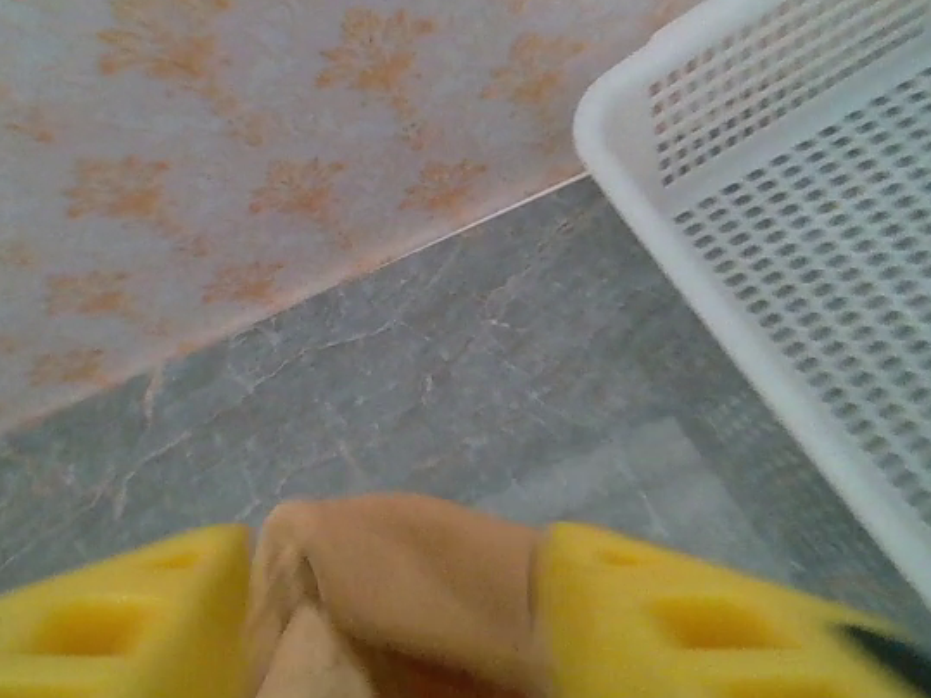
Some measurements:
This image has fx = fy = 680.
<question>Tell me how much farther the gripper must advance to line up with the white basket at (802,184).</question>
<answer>30.7 cm.</answer>
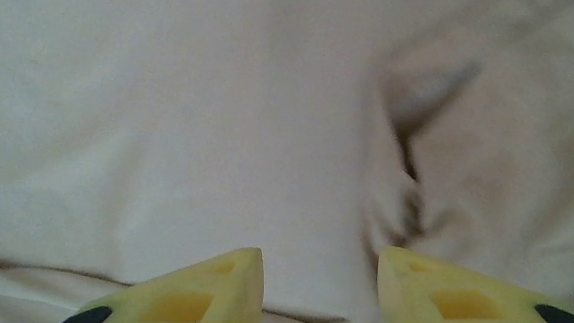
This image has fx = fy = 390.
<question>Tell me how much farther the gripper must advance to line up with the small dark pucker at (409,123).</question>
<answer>5.0 cm.</answer>
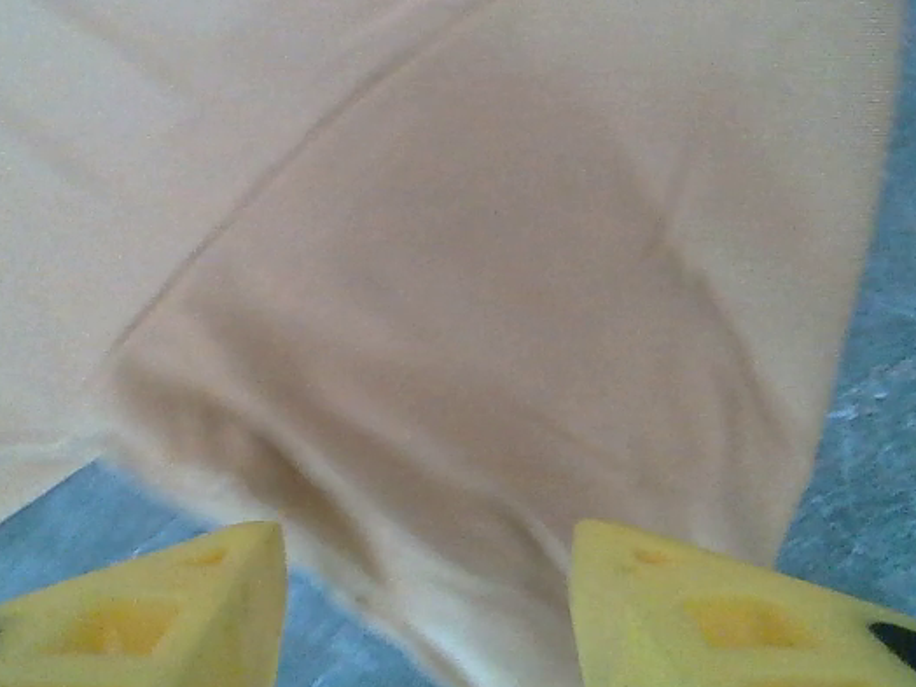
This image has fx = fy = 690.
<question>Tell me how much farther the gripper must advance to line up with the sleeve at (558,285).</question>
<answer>5.2 cm.</answer>
